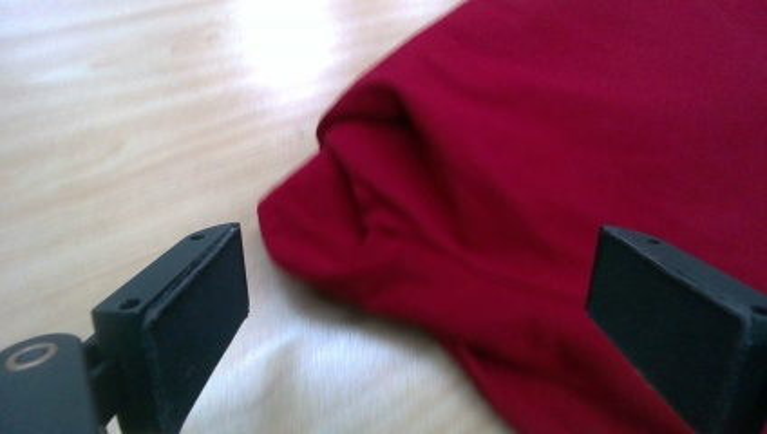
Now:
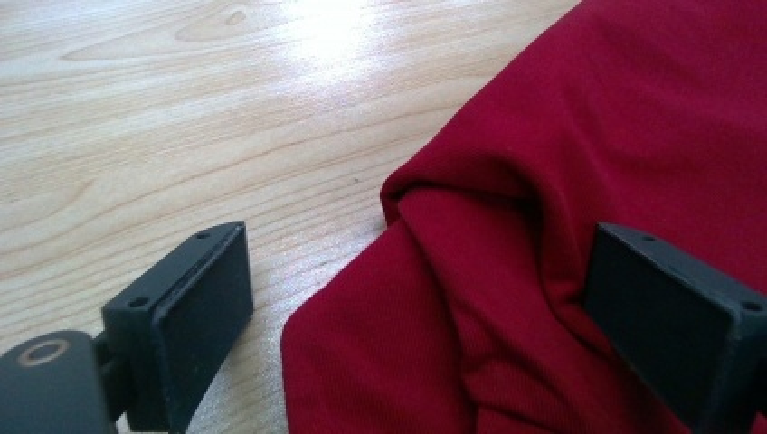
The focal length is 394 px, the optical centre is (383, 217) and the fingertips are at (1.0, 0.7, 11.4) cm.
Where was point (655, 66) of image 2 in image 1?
[487, 48]
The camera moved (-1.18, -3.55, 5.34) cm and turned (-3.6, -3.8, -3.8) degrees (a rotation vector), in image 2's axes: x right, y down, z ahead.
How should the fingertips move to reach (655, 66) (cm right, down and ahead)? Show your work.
In image 1: (487, 48)
Lens distortion: small
With the camera's turn undone = (487, 48) rotated by (3.6, 3.8, 3.8) degrees = (532, 22)
Shift in x = 532 − 655 = -123 px
Pixels from centre = 532 − 383 = 149 px
Depth = (focal length × move right − pixels from centre × move ahead) / shift = (394 × (-1.18) − 149 × 5.34) / (-123) = (-464.92 − 795.66) / (-123) = -1260.58 / (-123) = 10.2 cm
Right of the camera = (x − centre x) × depth / focal length = (655 − 383) × 10.2 / 394 = 7.0 cm
Down from the camera = (y − centre y) × depth / focal length = (66 − 217) × 10.2 / 394 = -3.9 cm
From the fingertips = (right, down, depth) − fingertips = (7.0, -3.9, 10.2) − (1.0, 0.7, 11.4) = (6.0, -4.6, -1.2) cm
Between the fingers? no
